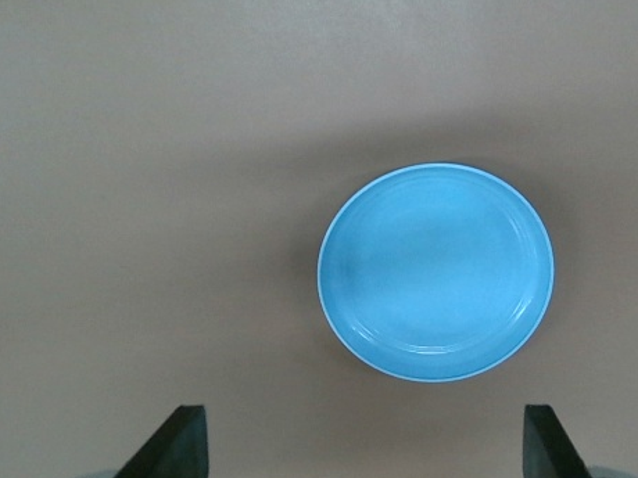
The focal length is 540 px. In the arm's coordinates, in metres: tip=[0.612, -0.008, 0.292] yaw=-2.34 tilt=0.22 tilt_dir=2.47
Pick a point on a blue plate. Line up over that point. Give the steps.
Blue plate: at (434, 273)
Where the gripper would land: (379, 185)
Offset right in the image ≈ 0.045 m
Offset up in the image ≈ -0.083 m
Image right, in the arm's axes = (cos(yaw), sin(yaw)) = (cos(-2.34), sin(-2.34)) = (-0.696, -0.718)
Image up, in the arm's axes = (-sin(yaw), cos(yaw)) = (0.718, -0.696)
Move = offset right × image right + offset up × image up = 0.045 × (-0.696, -0.718) + (-0.083) × (0.718, -0.696) = (-0.091, 0.025) m
Goal = tip + move = (0.612, -0.008) + (-0.091, 0.025) = (0.521, 0.017) m
Distance to move = √((-0.091)² + 0.025²) = 0.094 m
Lined up already (within 0.02 m)? 0.094 ≥ 0.02, so no
